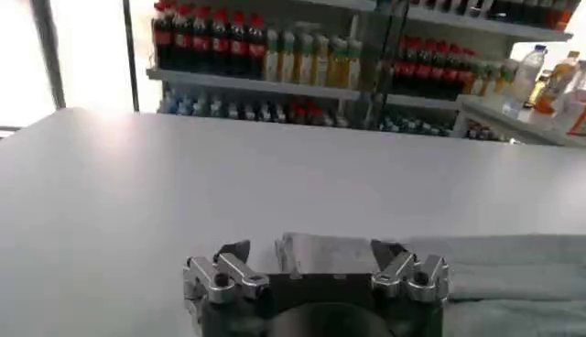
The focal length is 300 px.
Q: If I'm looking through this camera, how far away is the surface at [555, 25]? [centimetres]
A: 139.2
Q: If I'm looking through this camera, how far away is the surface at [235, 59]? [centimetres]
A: 122.2
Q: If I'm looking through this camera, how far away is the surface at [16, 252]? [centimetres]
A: 22.9
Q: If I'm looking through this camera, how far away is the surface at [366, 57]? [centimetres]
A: 128.2
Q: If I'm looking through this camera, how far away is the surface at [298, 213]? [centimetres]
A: 32.5
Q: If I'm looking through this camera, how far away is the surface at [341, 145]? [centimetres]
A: 52.7
